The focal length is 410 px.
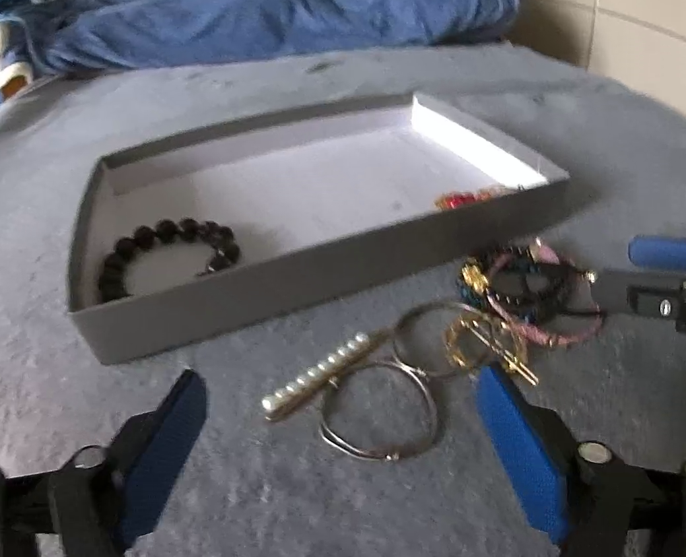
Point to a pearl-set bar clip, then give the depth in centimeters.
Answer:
(317,375), 16.2 centimeters

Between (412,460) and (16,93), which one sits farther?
(16,93)

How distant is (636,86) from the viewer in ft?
3.38

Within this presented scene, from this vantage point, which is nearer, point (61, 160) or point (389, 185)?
point (389, 185)

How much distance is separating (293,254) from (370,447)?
0.08m

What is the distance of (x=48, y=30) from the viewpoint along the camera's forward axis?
66.3cm

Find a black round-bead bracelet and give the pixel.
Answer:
(169, 257)

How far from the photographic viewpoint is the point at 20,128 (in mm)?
462

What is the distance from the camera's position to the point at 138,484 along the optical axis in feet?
0.22

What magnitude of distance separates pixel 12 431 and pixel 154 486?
12.9 cm

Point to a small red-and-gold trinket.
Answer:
(459, 200)

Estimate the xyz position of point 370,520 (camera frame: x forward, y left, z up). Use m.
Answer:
(0.118, -0.009, -0.080)

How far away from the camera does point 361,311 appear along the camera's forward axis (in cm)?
19.3

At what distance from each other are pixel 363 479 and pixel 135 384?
0.345 feet

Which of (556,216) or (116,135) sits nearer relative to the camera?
(556,216)

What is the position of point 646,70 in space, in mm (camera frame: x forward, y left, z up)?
(959, -1037, 699)

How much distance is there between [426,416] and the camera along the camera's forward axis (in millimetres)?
149

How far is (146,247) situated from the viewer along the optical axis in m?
0.23

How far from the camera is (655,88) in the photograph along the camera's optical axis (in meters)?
0.95

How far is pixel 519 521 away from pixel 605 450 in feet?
0.21
